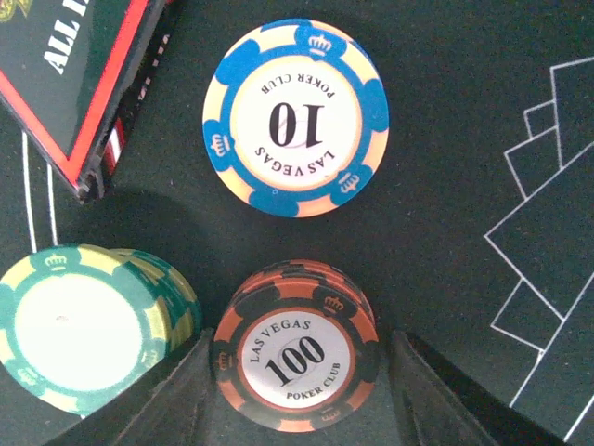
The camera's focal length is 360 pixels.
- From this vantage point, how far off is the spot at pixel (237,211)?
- The depth of the spot at pixel (237,211) is 9.1 cm.
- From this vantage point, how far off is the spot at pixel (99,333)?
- The depth of the spot at pixel (99,333) is 7.9 cm.
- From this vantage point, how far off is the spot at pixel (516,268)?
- The depth of the spot at pixel (516,268) is 9.5 cm.
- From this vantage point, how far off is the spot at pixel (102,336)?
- The depth of the spot at pixel (102,336) is 7.9 cm.
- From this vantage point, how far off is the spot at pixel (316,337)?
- The depth of the spot at pixel (316,337) is 8.0 cm.
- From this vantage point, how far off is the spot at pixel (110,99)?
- The depth of the spot at pixel (110,99) is 7.6 cm.
